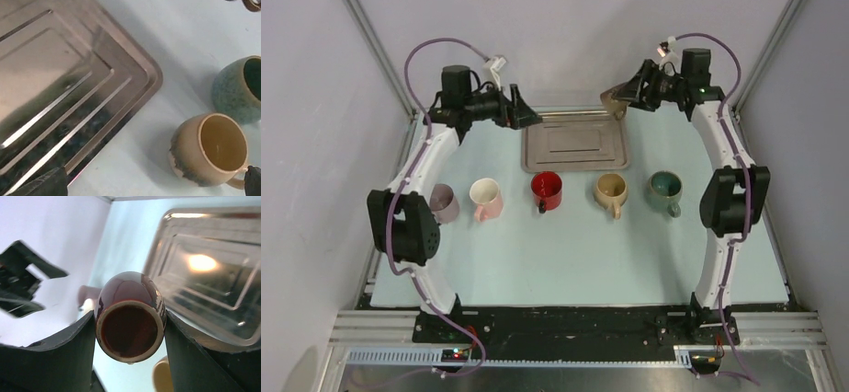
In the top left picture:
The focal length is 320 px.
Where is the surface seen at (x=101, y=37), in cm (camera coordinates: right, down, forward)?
(-4.4, -9.1, 51.1)

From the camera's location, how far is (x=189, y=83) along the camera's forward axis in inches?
21.67

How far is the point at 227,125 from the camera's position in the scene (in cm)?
44.0

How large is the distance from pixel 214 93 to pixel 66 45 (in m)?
0.247

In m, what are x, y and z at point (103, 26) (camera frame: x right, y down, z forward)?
(-0.041, -0.109, 0.521)

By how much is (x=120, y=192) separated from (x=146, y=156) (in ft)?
0.226

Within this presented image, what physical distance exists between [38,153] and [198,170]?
0.653 feet

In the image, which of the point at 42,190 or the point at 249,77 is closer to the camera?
the point at 42,190

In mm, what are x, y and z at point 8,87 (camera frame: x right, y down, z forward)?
(-152, -13, 421)

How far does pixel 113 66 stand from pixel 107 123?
9.5 centimetres

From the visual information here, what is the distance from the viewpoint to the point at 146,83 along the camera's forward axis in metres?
0.508

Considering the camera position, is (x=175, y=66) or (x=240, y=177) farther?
(x=175, y=66)

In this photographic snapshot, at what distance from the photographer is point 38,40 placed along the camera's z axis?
18.36 inches

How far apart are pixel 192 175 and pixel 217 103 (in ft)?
0.549

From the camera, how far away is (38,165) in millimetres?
392

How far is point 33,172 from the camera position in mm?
386

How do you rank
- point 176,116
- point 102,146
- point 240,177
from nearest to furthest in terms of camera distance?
point 102,146, point 240,177, point 176,116

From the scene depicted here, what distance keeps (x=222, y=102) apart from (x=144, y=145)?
15.4cm

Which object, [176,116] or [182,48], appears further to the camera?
[182,48]

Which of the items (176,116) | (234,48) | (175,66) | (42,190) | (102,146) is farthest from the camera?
(234,48)

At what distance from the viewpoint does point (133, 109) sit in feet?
1.560

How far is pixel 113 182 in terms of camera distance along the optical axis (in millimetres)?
422

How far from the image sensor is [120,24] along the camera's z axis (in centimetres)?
53.0
